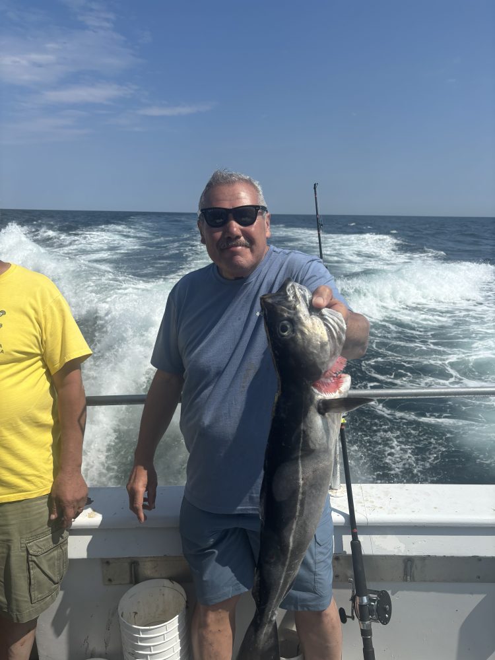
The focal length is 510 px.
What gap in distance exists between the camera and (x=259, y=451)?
1.91m

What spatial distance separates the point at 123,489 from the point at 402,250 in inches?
894

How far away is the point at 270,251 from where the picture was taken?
210 centimetres

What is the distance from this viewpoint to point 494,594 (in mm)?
2367

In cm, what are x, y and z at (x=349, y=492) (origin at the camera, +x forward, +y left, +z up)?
(230, -46, -74)

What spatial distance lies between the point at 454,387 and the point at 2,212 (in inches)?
1984

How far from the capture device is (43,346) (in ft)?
6.75

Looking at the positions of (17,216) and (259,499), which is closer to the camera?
(259,499)

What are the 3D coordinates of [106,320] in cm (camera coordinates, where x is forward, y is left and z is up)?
(1105, 306, 21)

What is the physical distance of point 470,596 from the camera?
2.38 m

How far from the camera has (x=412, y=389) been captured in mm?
2295

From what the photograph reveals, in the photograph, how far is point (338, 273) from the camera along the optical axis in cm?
1703

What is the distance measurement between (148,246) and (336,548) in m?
19.1

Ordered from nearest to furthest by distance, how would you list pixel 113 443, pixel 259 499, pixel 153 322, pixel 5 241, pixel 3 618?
pixel 259 499
pixel 3 618
pixel 113 443
pixel 153 322
pixel 5 241

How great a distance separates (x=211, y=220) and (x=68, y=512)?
4.38ft

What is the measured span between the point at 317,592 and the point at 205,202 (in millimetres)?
1607

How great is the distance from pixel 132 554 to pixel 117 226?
27.2 m

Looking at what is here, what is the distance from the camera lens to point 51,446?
213 cm

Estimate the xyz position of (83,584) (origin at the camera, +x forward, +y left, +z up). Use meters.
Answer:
(2.50, 0.81, -1.25)

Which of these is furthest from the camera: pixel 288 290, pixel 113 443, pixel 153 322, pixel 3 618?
pixel 153 322

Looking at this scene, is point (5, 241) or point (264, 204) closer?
point (264, 204)

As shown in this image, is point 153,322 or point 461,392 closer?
point 461,392

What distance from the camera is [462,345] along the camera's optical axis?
11305 millimetres
